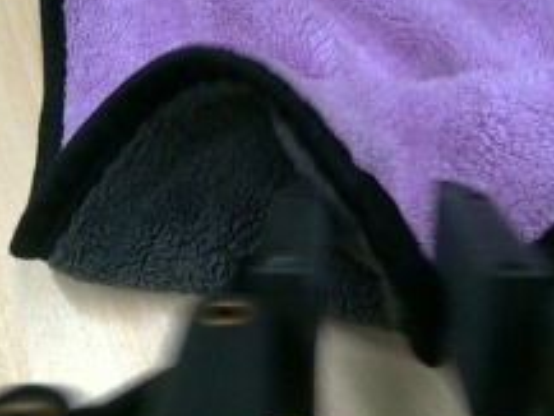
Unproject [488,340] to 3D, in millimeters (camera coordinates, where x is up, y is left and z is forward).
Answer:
(-18, -28, 72)

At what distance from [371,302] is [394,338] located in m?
0.013

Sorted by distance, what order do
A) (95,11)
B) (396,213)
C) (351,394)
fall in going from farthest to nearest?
(95,11) > (351,394) > (396,213)

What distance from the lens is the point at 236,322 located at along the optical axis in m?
0.070

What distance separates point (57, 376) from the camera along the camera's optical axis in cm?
14.2

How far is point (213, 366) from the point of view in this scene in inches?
2.45

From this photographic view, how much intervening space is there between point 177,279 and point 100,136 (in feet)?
0.124

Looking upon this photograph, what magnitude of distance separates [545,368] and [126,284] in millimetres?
103

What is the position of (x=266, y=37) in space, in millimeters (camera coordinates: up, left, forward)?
(56, 3, 179)

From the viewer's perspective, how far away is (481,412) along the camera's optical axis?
7.5 centimetres

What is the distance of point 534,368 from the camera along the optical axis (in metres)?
0.071

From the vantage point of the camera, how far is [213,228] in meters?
0.134

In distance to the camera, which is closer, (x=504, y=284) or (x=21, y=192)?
(x=504, y=284)

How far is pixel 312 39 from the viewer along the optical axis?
17.5 cm

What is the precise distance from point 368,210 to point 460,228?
0.018 metres

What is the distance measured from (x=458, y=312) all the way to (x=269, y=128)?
0.223 ft

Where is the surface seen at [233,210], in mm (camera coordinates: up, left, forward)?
(0, 10, 133)

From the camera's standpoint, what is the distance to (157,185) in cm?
14.0

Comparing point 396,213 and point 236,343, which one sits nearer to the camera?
point 236,343

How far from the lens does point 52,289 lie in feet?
0.506

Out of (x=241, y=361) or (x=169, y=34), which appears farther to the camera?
(x=169, y=34)

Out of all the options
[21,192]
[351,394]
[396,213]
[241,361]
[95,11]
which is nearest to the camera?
[241,361]

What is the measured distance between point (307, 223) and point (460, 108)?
61 mm
